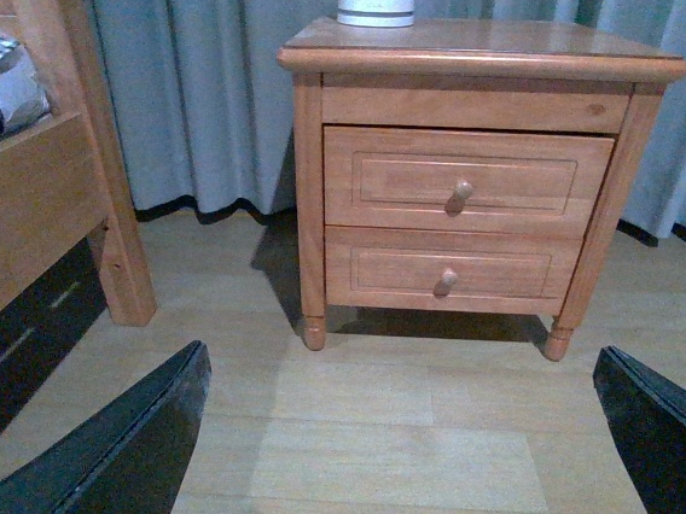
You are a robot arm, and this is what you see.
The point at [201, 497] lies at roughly 0.579 m from the camera.
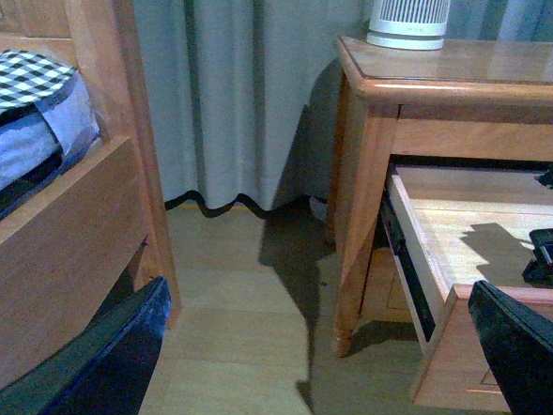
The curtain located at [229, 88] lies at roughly 0.863 m from the camera.
